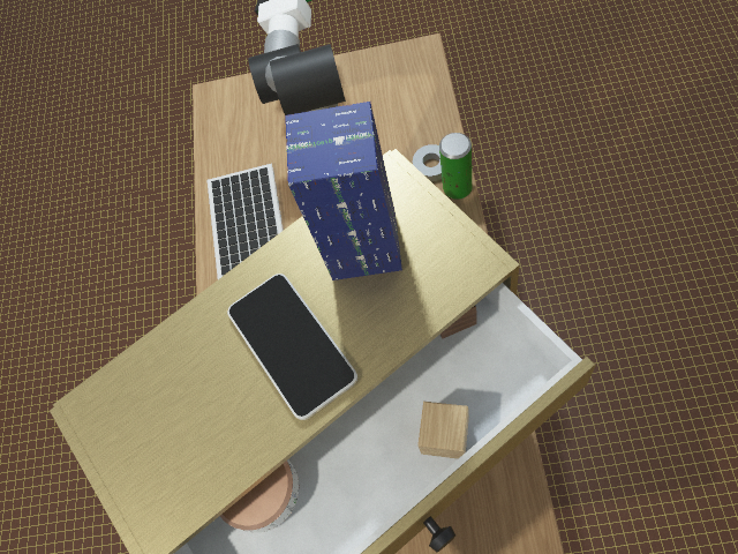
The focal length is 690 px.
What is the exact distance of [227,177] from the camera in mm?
1319

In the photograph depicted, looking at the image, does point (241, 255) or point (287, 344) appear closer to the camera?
point (287, 344)

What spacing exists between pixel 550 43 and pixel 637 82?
0.980 feet

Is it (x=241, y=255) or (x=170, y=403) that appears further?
(x=241, y=255)

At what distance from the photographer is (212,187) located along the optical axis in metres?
1.314

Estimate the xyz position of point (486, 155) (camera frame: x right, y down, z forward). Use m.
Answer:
(0.345, -0.359, 2.029)

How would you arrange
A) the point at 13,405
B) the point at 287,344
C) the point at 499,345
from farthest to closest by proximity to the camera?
the point at 13,405
the point at 499,345
the point at 287,344

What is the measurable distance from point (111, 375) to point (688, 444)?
1.377 m

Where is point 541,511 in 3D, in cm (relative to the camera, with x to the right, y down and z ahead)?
(25.0, 34.0, 99.8)

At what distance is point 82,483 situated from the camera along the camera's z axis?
1.784 m

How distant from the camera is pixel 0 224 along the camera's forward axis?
2189 mm

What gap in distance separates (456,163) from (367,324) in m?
0.516

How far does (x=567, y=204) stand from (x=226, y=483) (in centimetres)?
149.4

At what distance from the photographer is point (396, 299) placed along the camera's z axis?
0.709 meters

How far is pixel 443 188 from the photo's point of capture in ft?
4.073

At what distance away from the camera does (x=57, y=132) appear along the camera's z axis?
2323mm

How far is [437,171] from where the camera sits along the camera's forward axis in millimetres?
1252

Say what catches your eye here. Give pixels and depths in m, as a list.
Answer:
- cube (443, 429): 0.680 m
- phone (292, 346): 0.695 m
- box (344, 189): 0.576 m
